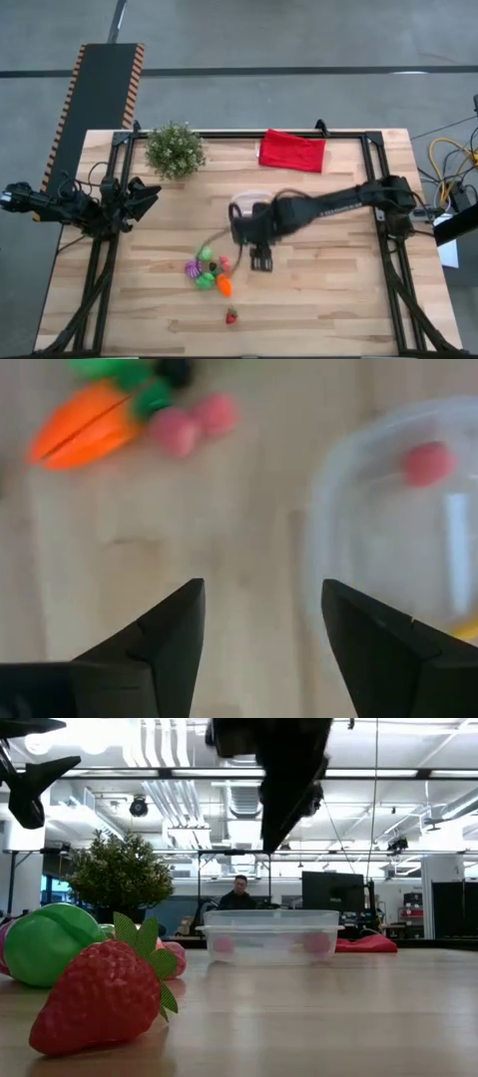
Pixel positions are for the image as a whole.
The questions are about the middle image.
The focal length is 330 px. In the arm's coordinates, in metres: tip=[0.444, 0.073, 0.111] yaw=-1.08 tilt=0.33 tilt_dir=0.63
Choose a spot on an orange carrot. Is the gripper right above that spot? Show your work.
Orange carrot: at (83, 428)
Spot straight below the gripper: (264, 558)
Error right in the image ~ -0.105 m
Error up in the image ~ 0.078 m
Image right, in the arm's axes = (cos(yaw), sin(yaw)) = (cos(-1.08), sin(-1.08)) = (0.471, -0.882)
Image up, in the arm's axes = (-sin(yaw), cos(yaw)) = (0.882, 0.471)
Move = error right * image right + error up * image up = -0.105 * (0.471, -0.882) + 0.078 * (0.882, 0.471) = (0.019, 0.129) m
Target = tip + move = (0.444, 0.073) + (0.019, 0.129) = (0.463, 0.202) m
Distance to move = sqrt(0.019**2 + 0.129**2) = 0.130 m
Lined up (within 0.02 m)? 0.130 >= 0.02, so no
